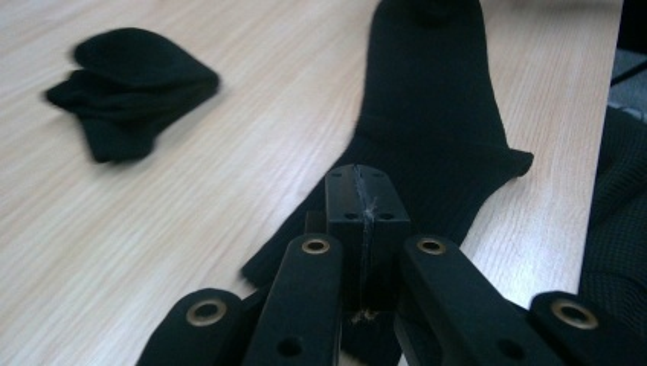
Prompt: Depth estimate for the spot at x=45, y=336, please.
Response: Looks like 13.2 cm.

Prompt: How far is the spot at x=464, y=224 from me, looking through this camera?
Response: Somewhere near 15.0 cm.

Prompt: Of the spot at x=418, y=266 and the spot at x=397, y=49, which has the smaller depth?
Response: The closer one is the spot at x=418, y=266.

